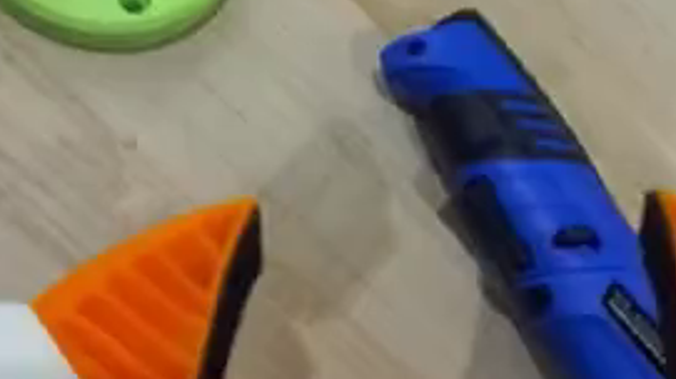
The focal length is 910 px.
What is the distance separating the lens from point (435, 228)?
1.071ft

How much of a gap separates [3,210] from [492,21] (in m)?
0.187

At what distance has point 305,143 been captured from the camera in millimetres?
319

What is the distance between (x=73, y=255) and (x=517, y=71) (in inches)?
6.18

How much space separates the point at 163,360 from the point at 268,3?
183 millimetres

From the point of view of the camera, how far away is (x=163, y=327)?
17.6cm

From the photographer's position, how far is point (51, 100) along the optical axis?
299 mm

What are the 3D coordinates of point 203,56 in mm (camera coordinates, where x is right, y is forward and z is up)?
(-45, 315, 46)

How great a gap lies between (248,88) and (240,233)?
0.436 feet

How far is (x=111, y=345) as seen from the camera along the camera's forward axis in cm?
17.2

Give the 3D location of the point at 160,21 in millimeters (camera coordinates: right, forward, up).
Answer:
(-55, 293, 53)

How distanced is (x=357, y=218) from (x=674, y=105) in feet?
0.484

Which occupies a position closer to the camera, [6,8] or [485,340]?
[6,8]

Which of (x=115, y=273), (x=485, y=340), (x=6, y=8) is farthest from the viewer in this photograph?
(x=485, y=340)

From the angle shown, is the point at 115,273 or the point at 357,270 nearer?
the point at 115,273

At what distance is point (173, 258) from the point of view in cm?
18.7

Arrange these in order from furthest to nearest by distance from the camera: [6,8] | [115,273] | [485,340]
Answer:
[485,340] → [6,8] → [115,273]

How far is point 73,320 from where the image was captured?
0.176 meters

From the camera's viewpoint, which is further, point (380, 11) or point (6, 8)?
point (380, 11)

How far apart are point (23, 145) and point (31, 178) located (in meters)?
0.010

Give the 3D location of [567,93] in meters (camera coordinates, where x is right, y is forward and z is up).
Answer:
(0.091, 0.353, 0.038)

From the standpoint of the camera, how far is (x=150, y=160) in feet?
0.996

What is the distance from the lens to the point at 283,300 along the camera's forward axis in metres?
0.307
